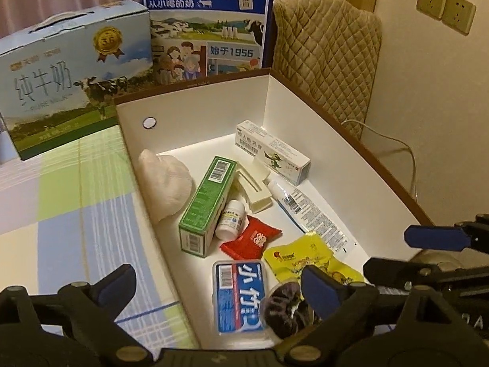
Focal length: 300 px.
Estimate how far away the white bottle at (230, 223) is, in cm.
37.1
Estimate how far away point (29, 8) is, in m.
0.884
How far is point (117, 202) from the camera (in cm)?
39.5
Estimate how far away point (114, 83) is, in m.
0.447
